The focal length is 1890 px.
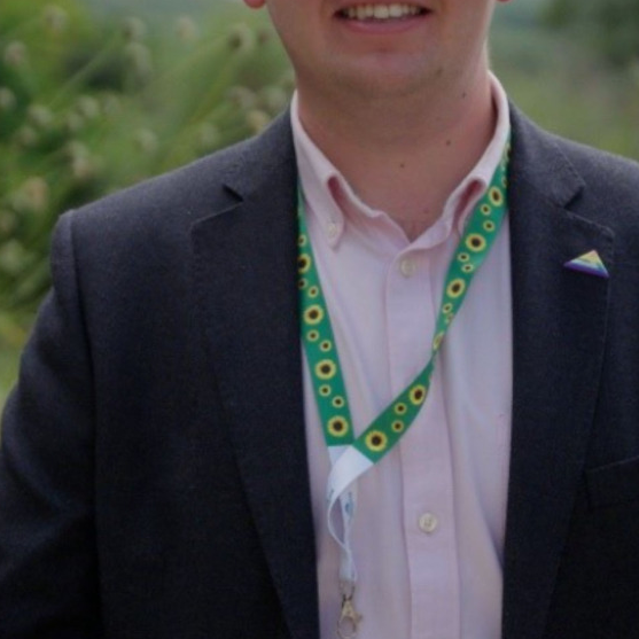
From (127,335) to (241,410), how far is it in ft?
0.56

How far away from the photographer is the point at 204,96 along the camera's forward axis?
142 inches

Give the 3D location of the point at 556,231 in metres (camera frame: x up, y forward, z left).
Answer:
(0.10, 2.20, -0.28)

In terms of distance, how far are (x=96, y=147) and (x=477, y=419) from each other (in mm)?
1908

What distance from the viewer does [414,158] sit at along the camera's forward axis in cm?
220

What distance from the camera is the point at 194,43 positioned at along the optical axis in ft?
11.4

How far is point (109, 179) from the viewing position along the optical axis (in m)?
4.51

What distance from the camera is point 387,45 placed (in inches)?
81.9

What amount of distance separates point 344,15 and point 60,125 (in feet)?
4.77

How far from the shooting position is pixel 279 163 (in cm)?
228

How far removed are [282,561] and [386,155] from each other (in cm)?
49

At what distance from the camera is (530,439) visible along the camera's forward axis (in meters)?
2.09

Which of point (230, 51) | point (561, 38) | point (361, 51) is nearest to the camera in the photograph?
point (361, 51)

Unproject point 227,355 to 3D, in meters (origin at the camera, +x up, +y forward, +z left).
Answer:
(-0.04, 2.17, 0.10)

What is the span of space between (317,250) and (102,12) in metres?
26.9

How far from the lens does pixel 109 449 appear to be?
2.17 m

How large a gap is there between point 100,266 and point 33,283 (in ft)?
4.75

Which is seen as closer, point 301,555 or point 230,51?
point 301,555

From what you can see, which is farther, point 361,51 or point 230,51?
point 230,51

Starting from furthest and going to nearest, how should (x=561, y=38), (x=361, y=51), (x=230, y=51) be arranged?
1. (x=561, y=38)
2. (x=230, y=51)
3. (x=361, y=51)

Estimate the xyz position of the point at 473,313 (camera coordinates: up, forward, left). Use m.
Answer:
(0.01, 2.19, -0.18)

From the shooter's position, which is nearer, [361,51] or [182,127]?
[361,51]

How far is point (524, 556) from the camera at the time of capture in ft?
6.80
